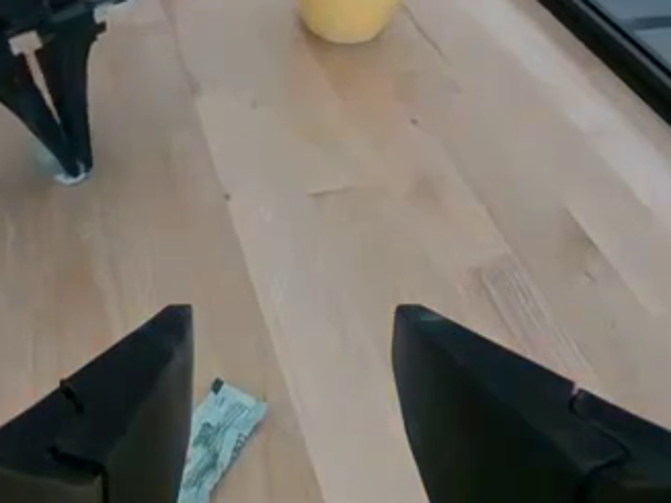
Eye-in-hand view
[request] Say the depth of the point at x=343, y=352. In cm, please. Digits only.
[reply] 31.1
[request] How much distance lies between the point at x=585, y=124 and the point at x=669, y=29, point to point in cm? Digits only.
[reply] 215.1
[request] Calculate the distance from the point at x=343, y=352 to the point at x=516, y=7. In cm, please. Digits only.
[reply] 36.4
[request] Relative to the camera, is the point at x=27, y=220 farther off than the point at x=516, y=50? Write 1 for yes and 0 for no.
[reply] 0
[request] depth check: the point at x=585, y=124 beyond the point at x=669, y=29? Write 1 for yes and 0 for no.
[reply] 0
